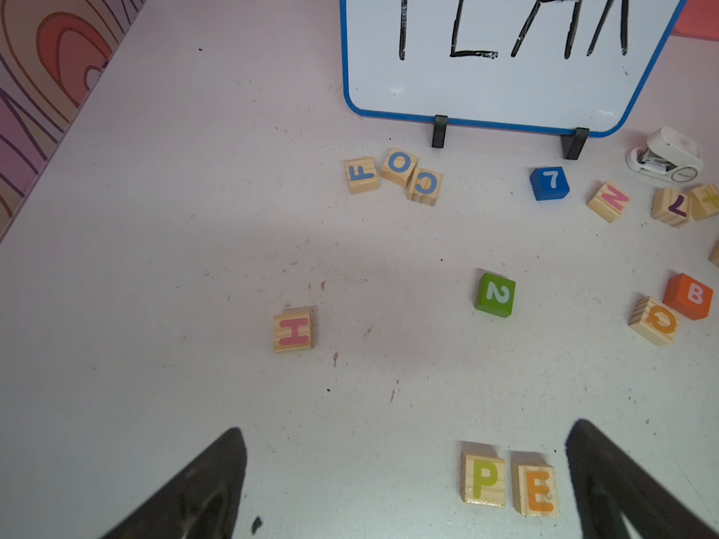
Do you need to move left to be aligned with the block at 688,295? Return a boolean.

False

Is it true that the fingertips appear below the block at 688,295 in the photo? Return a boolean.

True.

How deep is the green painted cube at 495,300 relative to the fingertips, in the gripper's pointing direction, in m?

0.171 m.

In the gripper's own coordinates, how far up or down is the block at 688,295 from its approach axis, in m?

Down by 0.060 m.

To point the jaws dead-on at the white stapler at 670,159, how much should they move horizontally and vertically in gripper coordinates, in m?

Right by 0.292 m; up by 0.039 m.

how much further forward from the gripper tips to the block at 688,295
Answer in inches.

7.2 in.

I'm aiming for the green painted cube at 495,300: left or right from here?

Right.

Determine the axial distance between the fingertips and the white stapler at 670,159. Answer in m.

0.277 m.

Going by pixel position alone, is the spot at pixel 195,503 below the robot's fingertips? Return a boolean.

True.

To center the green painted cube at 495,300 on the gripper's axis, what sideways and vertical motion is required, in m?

Right by 0.091 m; down by 0.057 m.

